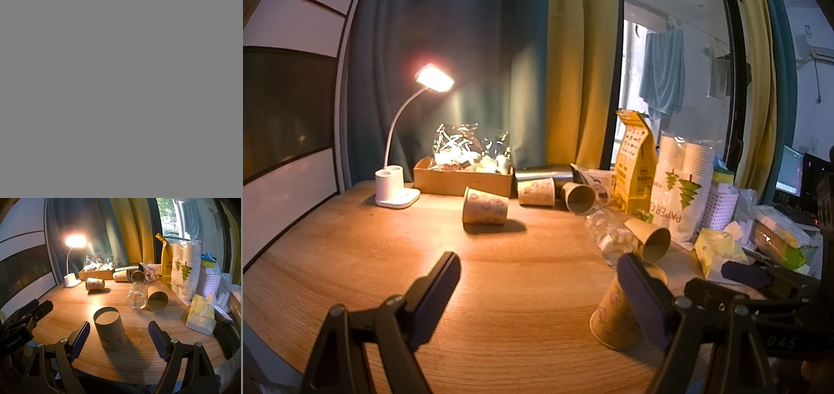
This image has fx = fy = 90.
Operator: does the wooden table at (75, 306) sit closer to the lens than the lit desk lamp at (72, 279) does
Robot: yes
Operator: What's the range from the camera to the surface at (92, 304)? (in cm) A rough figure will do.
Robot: about 37 cm
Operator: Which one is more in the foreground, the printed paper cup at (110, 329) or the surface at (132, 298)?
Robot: the printed paper cup at (110, 329)
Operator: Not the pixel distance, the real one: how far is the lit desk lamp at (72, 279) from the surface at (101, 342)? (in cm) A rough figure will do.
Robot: about 52 cm
